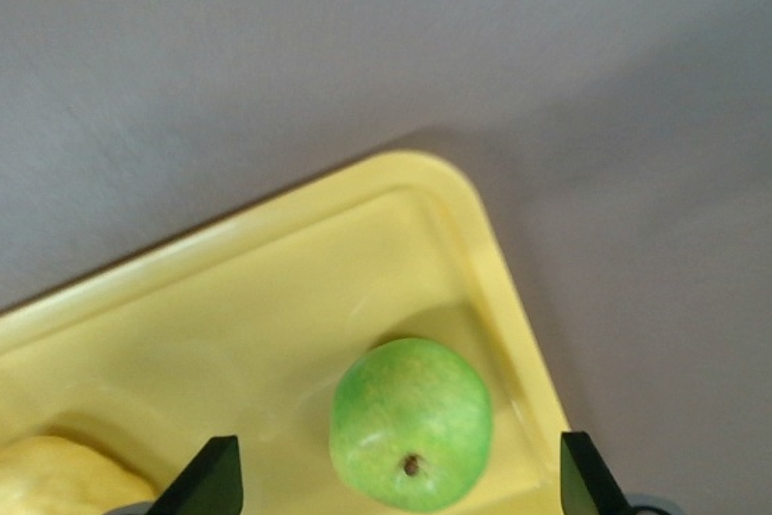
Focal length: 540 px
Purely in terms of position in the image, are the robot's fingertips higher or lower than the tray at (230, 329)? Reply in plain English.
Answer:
The robot's fingertips are lower in the image.
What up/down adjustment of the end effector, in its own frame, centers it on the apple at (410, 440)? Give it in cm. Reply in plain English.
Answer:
The up/down move of the end effector in its own frame that lines it up with the apple at (410, 440) is 3.6 cm down.
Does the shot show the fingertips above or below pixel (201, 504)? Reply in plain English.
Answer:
In the shot, the fingertips are above pixel (201, 504).
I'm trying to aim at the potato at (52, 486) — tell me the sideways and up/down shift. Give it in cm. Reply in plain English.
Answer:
Needs 19.2 cm to the left and 8.1 cm down to point at the potato at (52, 486).
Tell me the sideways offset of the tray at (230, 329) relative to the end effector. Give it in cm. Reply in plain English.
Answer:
Estimate: 10.1 cm to the left.
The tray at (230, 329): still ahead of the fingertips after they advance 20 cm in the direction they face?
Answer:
No.
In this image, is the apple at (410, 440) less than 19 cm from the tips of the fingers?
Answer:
Yes.
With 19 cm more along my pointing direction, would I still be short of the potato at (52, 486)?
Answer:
No.
